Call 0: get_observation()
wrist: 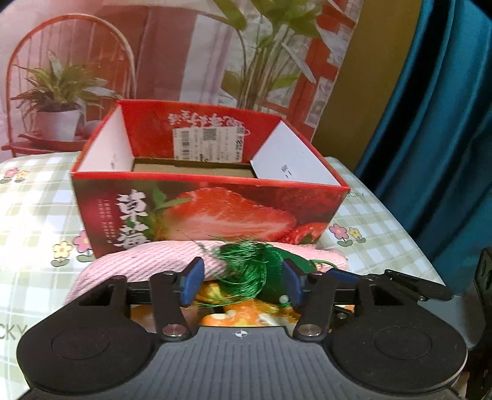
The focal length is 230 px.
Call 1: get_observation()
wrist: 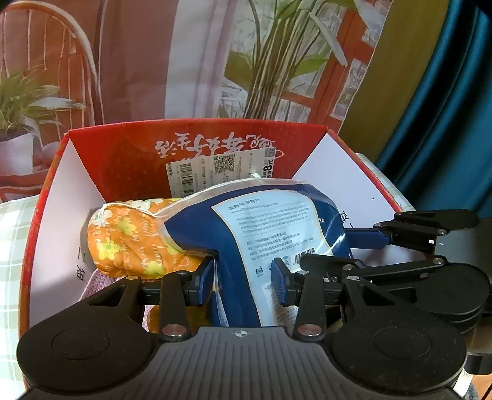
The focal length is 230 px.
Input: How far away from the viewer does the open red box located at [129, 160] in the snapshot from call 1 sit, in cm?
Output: 20.9
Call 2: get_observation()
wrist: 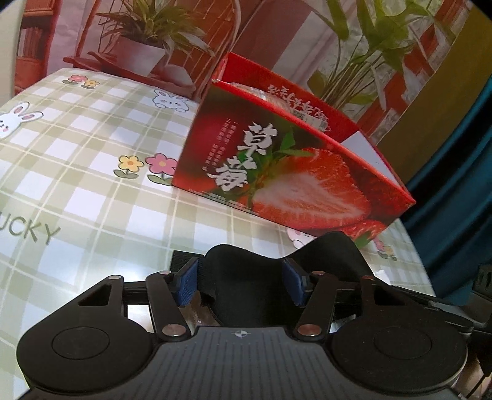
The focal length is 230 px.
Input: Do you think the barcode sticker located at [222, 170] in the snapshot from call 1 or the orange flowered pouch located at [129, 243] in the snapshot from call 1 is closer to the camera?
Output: orange flowered pouch
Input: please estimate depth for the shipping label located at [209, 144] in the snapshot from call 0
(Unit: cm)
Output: 40.5
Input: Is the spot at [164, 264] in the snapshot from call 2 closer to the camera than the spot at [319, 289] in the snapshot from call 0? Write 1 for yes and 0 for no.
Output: 0
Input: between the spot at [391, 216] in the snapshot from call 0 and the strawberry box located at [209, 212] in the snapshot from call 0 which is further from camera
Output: spot at [391, 216] in the snapshot from call 0
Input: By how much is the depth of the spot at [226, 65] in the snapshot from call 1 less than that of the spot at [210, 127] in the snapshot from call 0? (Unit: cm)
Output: 7.2
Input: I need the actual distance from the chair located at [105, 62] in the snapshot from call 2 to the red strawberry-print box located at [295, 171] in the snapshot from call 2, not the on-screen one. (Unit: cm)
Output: 58.5
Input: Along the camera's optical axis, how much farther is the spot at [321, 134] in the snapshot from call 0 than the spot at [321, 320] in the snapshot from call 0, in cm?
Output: 58.4
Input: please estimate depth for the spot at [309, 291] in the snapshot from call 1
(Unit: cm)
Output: 8.3
